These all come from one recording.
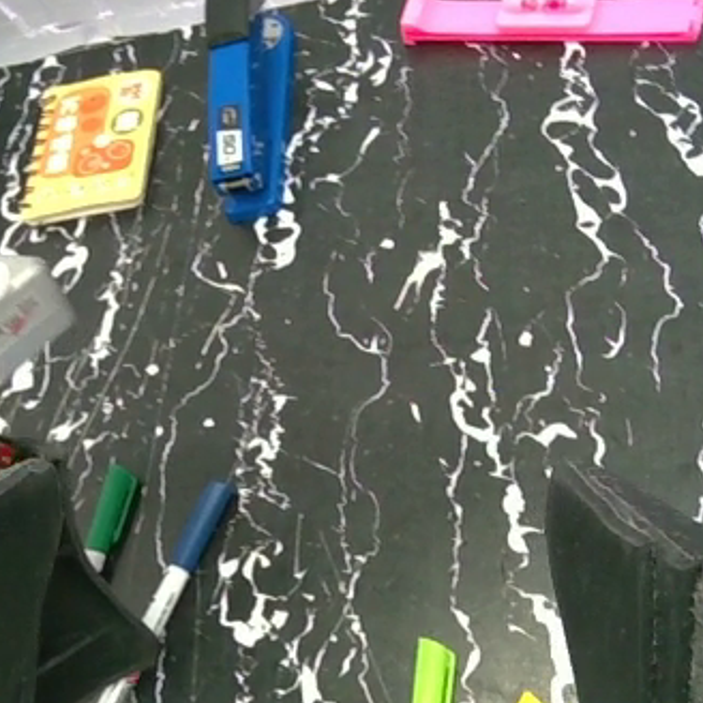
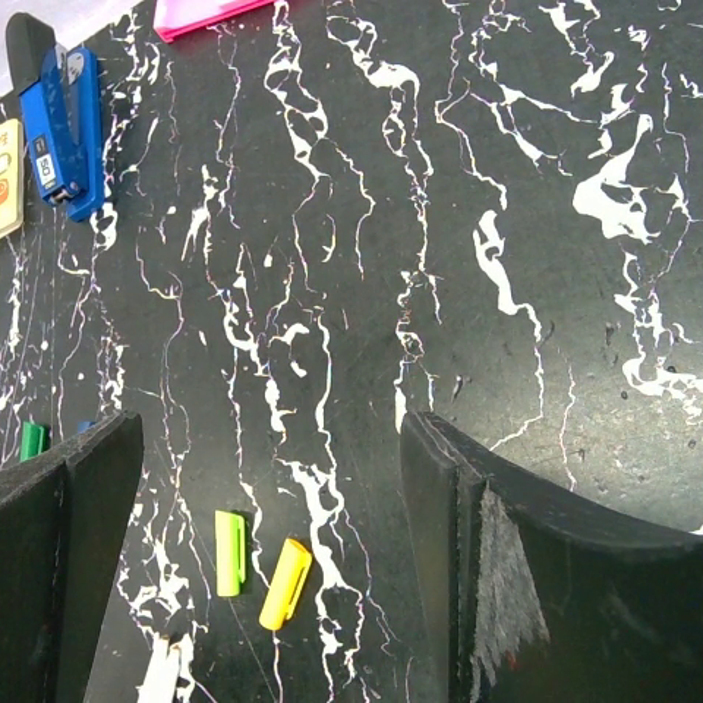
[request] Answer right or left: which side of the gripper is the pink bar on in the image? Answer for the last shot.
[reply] left
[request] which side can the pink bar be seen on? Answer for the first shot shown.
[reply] right
